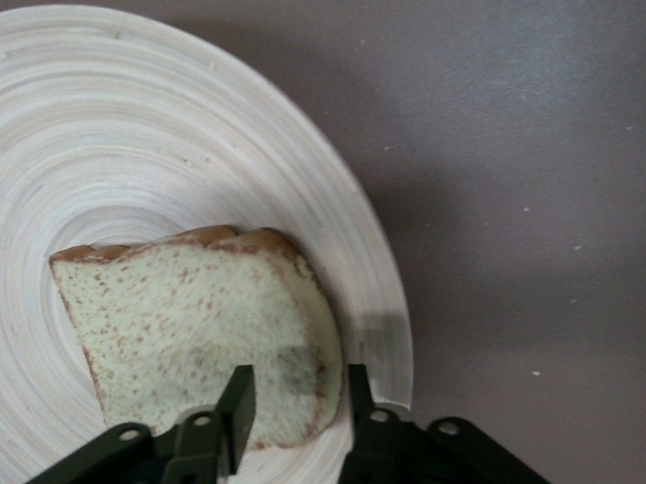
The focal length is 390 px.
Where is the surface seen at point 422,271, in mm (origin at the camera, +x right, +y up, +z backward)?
(47, -14, -189)

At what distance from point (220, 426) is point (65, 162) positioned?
0.160 meters

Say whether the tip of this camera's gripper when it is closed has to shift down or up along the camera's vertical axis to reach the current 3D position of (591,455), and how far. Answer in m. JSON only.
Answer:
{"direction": "down", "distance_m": 0.044}

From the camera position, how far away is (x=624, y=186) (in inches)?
6.30

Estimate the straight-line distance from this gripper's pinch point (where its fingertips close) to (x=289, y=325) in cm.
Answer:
2.5

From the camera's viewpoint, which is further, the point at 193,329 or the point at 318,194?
the point at 193,329

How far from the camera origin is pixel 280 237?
0.562 feet

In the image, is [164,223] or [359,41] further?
[164,223]

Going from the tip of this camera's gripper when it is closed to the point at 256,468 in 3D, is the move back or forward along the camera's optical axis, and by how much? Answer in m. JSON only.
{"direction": "forward", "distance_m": 0.049}

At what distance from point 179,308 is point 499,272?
152 mm

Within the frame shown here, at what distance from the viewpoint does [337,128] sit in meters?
0.183

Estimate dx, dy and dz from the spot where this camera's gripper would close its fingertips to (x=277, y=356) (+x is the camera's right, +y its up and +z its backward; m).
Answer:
(-0.011, 0.010, -0.009)

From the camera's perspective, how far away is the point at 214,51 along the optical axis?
14.2cm

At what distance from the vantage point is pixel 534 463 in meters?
0.198

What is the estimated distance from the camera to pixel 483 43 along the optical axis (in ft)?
0.524

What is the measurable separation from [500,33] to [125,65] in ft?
0.504

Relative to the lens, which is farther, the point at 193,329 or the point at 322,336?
the point at 193,329

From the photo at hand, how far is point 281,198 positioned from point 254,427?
0.359 feet

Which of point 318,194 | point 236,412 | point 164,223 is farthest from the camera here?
point 164,223

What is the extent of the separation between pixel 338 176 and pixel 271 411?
11.3cm

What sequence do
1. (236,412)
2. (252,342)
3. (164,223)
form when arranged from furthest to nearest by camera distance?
(164,223)
(252,342)
(236,412)

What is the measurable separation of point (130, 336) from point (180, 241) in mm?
66

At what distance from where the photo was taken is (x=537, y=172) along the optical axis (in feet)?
0.546

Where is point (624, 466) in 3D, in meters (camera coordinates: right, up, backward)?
(0.145, -0.108, -0.188)

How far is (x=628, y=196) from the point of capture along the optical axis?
0.526ft

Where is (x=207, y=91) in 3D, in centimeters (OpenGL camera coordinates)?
(-4.7, 6.0, -15.4)

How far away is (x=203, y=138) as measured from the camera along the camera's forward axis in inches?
6.62
